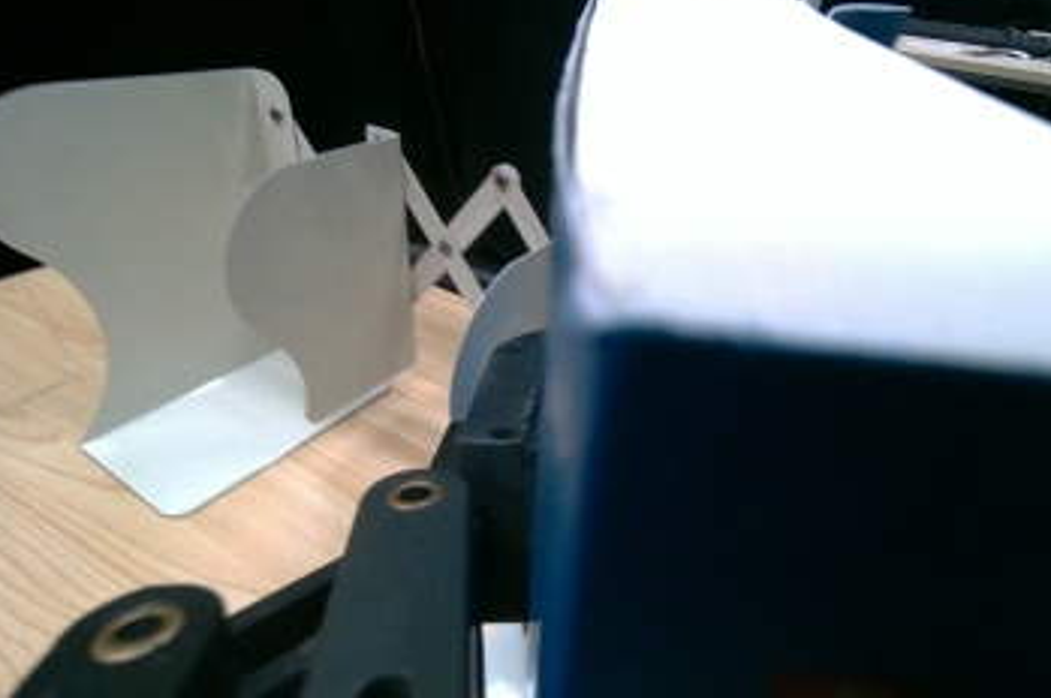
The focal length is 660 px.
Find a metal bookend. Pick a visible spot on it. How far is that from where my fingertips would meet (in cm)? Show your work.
Where the fingertips would meet: at (656, 374), depth ≈ 11.2 cm
Metal bookend: at (152, 179), depth ≈ 32.4 cm
Ahead = object depth − fingertip depth = 32.4 − 11.2 = 21.2 cm
Right of the fingertips ≈ -23.4 cm
Down from the fingertips ≈ -8.5 cm
Straight-line distance = √(ahead² + right² + down²) = √(21.2² + (-23.4)² + (-8.5)²) = 32.7 cm
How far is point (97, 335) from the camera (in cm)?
41.6
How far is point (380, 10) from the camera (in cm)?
125.4
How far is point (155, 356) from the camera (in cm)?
35.1
